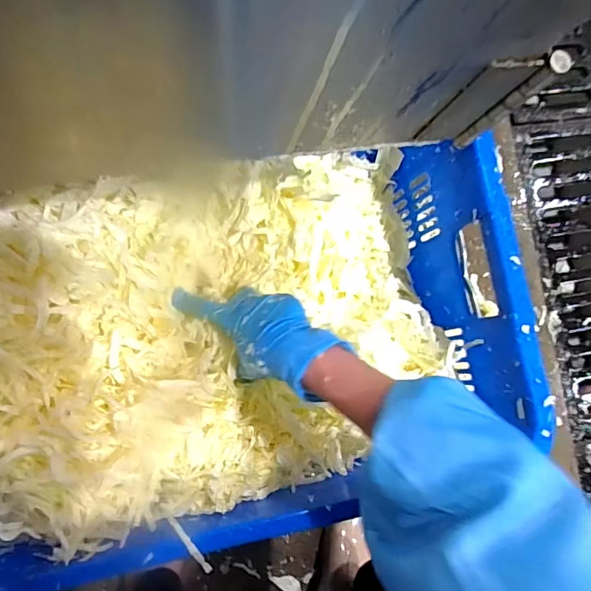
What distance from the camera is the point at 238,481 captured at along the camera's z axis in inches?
16.92

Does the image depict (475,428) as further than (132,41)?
No

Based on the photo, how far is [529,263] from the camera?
93.8 centimetres

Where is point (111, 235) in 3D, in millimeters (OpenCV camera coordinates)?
(-177, -55, 422)

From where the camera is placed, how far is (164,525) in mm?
371

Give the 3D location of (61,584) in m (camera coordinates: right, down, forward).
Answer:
(-0.193, 0.240, 0.326)

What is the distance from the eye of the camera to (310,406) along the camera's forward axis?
502mm

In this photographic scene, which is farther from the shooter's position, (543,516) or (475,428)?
(475,428)

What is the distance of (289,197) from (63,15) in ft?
0.935

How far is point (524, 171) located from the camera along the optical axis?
3.170ft

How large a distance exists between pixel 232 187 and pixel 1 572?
1.402 ft

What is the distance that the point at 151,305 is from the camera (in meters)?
0.461

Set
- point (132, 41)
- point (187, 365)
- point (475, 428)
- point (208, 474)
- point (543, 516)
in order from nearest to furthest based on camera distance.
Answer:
1. point (543, 516)
2. point (475, 428)
3. point (208, 474)
4. point (187, 365)
5. point (132, 41)

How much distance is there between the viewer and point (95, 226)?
16.31 inches

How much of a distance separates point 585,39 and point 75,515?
1.228m

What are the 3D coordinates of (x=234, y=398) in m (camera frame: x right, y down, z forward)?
(-0.067, 0.112, 0.473)

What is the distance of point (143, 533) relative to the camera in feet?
1.196

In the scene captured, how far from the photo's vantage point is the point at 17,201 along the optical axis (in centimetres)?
37.6

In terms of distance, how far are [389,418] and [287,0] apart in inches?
23.42

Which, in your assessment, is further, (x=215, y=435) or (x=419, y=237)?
(x=419, y=237)

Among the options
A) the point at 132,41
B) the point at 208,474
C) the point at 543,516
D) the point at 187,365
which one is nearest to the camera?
the point at 543,516

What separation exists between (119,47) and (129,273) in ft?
0.852

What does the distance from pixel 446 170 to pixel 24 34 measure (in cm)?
45.3
